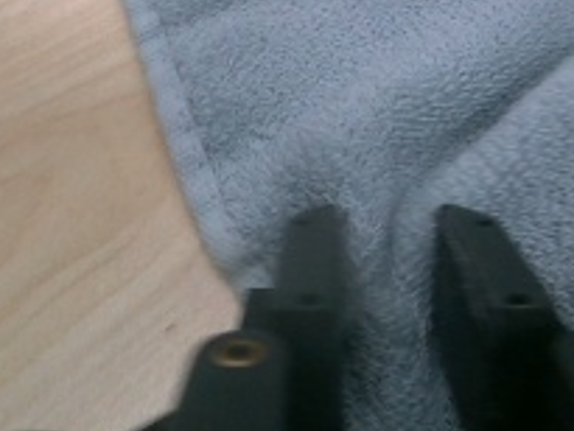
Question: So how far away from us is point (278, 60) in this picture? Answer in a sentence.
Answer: Seen from the camera, point (278, 60) lies at a depth of 12.6 centimetres.

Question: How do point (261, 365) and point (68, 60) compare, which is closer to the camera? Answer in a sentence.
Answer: Between point (261, 365) and point (68, 60), the one that comes first in depth is point (261, 365).

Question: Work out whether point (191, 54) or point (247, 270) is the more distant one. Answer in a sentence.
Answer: Measured from the camera, the farther of point (191, 54) and point (247, 270) is point (191, 54).

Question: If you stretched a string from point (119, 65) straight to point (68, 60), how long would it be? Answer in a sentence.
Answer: The Euclidean distance from point (119, 65) to point (68, 60) measures 1.2 centimetres.

